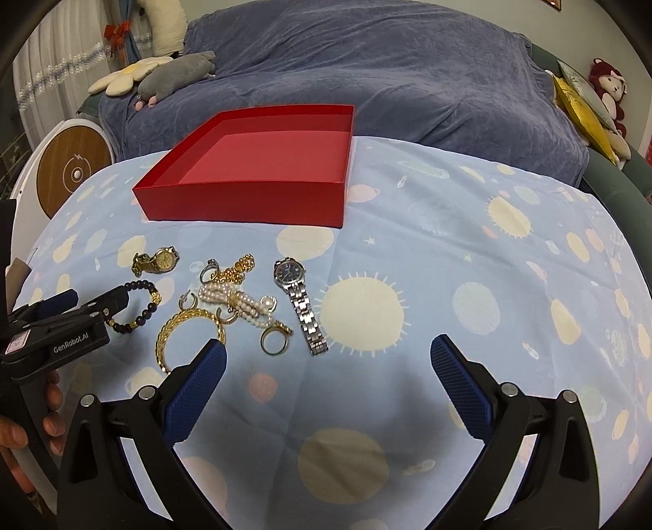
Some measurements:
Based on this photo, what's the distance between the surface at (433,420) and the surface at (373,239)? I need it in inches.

Best guess: 6.2 inches.

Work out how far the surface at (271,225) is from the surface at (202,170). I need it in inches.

About 7.2 inches, straight-line.

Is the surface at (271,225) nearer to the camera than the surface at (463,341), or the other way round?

The surface at (463,341) is nearer.

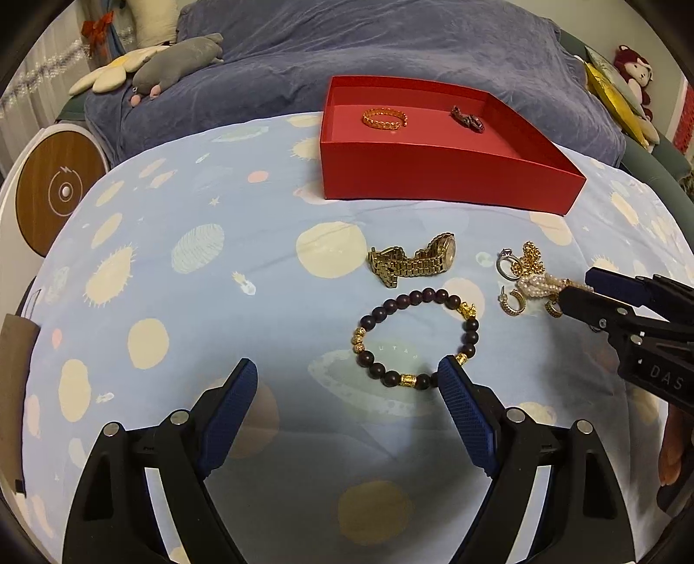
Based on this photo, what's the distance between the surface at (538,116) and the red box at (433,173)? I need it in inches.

Best guess: 35.1 inches.

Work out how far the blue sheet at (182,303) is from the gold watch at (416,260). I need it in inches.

About 5.9 inches, straight-line.

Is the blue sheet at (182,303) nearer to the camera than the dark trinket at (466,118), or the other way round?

The blue sheet is nearer.

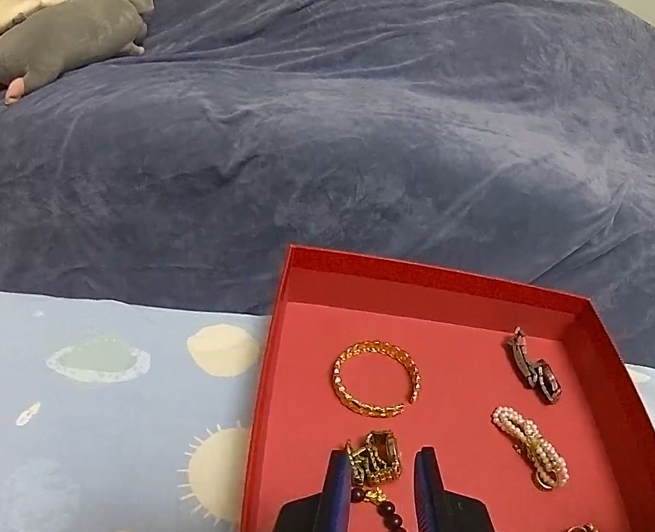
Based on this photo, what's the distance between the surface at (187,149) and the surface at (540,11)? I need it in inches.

Best guess: 39.7 inches.

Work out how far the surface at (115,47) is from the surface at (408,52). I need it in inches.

About 27.7 inches, straight-line.

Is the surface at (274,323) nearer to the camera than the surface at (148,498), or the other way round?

The surface at (148,498) is nearer.

